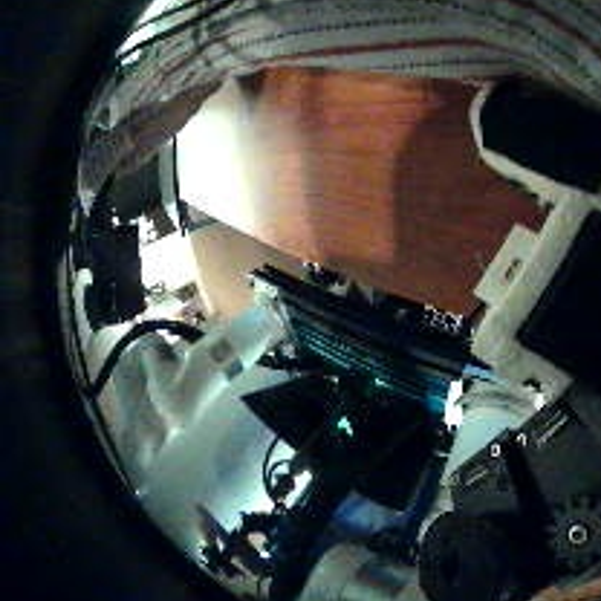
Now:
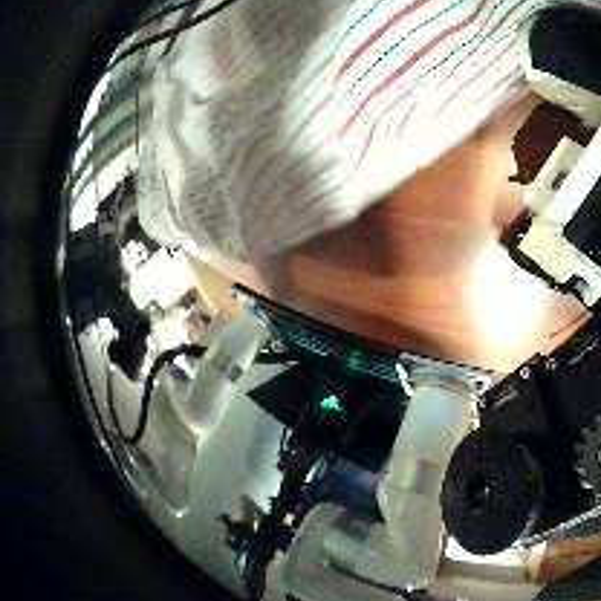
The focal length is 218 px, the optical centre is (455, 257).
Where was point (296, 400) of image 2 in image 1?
[300, 414]
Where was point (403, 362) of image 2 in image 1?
[463, 377]
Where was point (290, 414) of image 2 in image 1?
[295, 435]
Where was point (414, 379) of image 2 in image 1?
[469, 400]
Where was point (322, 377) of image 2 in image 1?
[339, 392]
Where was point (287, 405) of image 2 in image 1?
[292, 424]
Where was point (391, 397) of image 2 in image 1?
[421, 424]
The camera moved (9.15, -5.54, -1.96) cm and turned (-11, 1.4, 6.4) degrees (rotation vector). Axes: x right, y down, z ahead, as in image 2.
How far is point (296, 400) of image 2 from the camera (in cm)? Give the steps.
Match in image 1: (300, 414)
Lens distortion: too large to triangulate
Estimated depth ≈ 37.3 cm
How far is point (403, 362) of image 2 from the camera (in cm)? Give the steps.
Match in image 1: (463, 377)
Lens distortion: too large to triangulate
Estimated depth ≈ 29.5 cm
